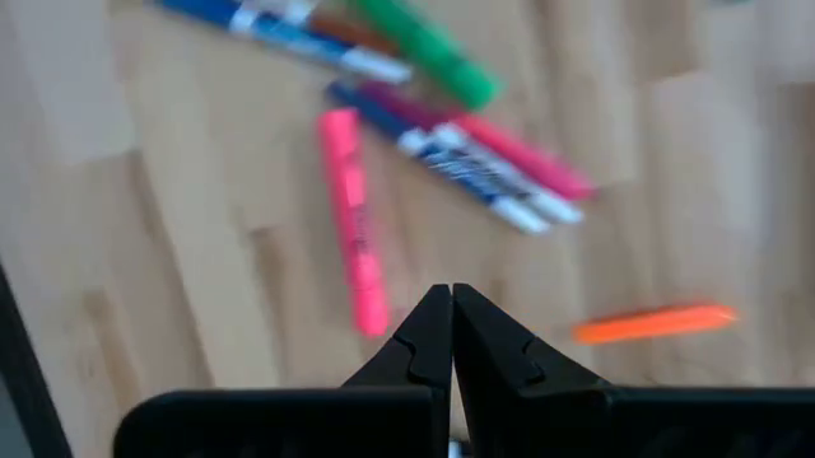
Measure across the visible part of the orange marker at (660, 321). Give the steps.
Physical size ≈ 9.1 cm
Endpoints: (574, 332), (734, 313)
Size in the image = √((734 - 574)² + (332 - 313)²) = 161 px
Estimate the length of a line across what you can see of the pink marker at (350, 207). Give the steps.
Physical size ≈ 11.7 cm
Endpoints: (335, 110), (372, 336)
Size in the image = √((372 - 335)² + (336 - 110)²) = 229 px
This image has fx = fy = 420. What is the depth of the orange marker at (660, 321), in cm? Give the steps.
Depth = focal length × physical size / size in the image = 420 × 9.1 / 161 = 23.7 cm
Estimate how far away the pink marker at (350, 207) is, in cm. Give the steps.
Depth = focal length × physical size / size in the image = 420 × 11.7 / 229 = 21.5 cm
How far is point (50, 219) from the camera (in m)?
0.222
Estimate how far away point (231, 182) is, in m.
0.222
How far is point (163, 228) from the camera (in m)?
0.224
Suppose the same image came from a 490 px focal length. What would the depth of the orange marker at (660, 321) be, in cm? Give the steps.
Depth = focal length × physical size / size in the image = 490 × 9.1 / 161 = 27.7 cm
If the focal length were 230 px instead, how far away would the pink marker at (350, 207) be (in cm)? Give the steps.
Depth = focal length × physical size / size in the image = 230 × 11.7 / 229 = 11.8 cm
